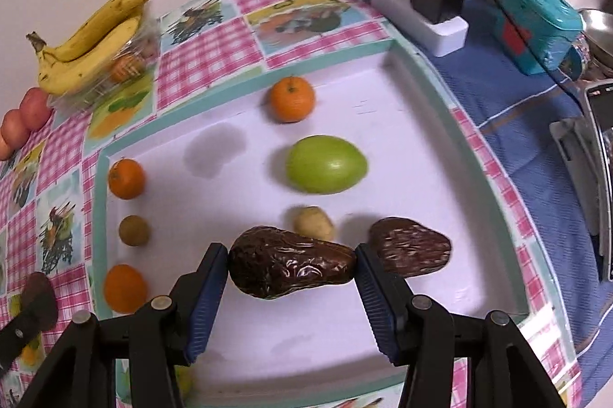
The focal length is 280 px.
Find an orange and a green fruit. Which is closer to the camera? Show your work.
Orange: pixel (293, 95), depth ≈ 19.9 cm
Green fruit: pixel (321, 163), depth ≈ 16.6 cm
Comparison: 16.6 < 19.9
Answer: green fruit
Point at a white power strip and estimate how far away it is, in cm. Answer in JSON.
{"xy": [445, 38], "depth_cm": 20.9}
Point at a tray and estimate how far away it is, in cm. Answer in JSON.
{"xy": [212, 159], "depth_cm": 22.5}
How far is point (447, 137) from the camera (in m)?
0.177
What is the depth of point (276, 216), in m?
0.193
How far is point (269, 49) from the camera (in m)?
0.259
